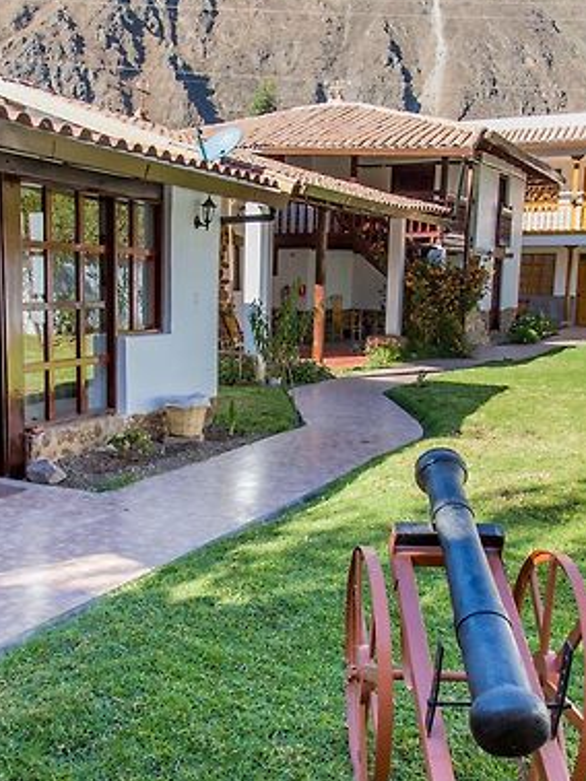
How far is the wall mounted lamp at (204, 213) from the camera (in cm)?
939.8
